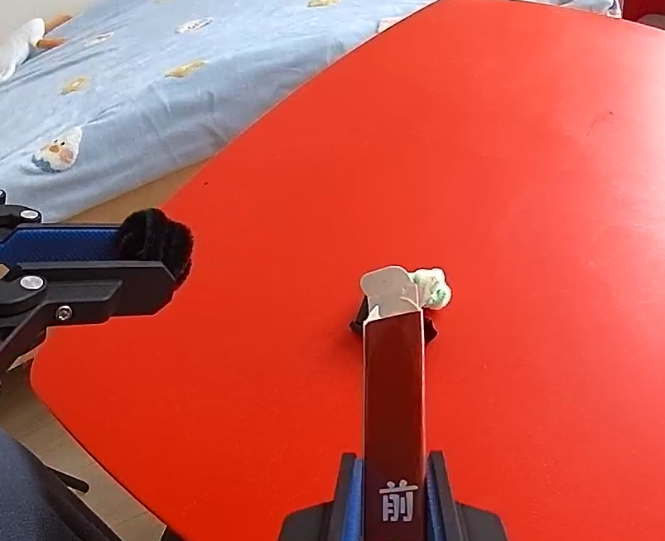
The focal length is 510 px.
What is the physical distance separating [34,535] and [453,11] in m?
0.715

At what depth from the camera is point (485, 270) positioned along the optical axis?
0.949 feet

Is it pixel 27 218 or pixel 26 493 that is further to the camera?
pixel 26 493

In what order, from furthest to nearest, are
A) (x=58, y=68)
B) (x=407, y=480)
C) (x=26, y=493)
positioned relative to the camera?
(x=58, y=68) → (x=26, y=493) → (x=407, y=480)

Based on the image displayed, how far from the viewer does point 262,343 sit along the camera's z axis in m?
0.283

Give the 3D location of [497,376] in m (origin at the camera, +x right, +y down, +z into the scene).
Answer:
(0.081, 0.052, 0.240)

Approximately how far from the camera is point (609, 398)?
21.7 centimetres

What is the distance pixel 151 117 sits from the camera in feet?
2.196

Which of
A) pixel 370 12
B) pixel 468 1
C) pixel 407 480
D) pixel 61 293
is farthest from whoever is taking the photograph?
pixel 370 12

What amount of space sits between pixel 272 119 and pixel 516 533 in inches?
15.69

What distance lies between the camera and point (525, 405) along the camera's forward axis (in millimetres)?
225

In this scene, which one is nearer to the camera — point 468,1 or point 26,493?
point 26,493

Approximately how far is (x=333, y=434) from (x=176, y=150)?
566mm

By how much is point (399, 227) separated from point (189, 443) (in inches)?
7.25

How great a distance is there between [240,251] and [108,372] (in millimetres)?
118

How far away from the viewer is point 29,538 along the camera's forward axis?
24.3cm

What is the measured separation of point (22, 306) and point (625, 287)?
28.9 centimetres

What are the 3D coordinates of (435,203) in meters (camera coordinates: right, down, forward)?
(0.068, -0.046, 0.338)

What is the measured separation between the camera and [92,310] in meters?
0.140

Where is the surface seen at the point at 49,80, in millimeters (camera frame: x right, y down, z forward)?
(-681, -472, 1028)

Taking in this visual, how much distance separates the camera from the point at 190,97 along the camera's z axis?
67.8cm

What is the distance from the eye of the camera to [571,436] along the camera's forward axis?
209 millimetres

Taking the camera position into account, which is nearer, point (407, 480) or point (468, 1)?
point (407, 480)
